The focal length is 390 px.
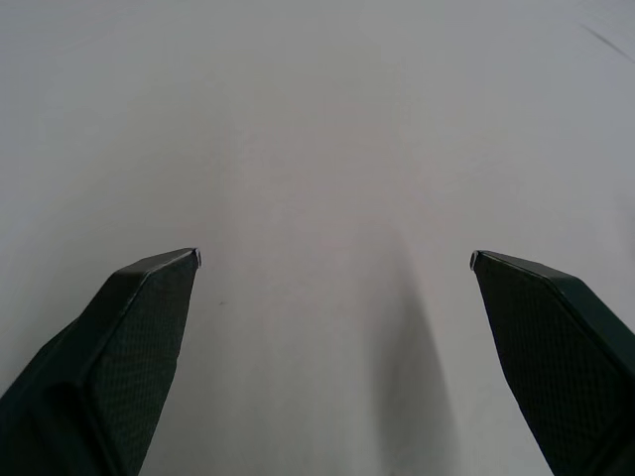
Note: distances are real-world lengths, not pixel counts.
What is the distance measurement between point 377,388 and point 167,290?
0.201ft

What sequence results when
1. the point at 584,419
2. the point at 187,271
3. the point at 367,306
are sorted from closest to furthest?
the point at 584,419 → the point at 187,271 → the point at 367,306

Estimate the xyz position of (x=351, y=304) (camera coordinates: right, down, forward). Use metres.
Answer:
(0.012, 0.021, 0.119)

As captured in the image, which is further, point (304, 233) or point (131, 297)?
point (304, 233)

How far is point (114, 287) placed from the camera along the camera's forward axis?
68mm

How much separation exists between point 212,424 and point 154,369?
29 mm

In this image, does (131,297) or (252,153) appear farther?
(252,153)

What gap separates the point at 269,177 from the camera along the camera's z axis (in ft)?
0.478

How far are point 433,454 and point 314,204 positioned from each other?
85 mm

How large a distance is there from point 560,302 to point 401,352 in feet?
0.176

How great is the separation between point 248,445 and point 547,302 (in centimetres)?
7.2

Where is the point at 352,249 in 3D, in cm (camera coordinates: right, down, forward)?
(1.3, 0.4, 13.2)

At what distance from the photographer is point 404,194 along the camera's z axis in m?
0.152

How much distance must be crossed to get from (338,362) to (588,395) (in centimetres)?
6.1

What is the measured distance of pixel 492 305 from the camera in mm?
90

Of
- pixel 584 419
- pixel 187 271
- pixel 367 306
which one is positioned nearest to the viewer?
pixel 584 419

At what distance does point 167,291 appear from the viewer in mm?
80

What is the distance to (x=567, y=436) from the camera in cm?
6.4

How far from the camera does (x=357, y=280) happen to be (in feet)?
0.409

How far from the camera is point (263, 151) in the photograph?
6.01 inches

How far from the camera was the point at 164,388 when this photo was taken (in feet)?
0.253

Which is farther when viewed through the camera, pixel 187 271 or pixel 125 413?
pixel 187 271

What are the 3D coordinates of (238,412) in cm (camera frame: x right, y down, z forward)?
(-1.8, 4.3, 9.6)
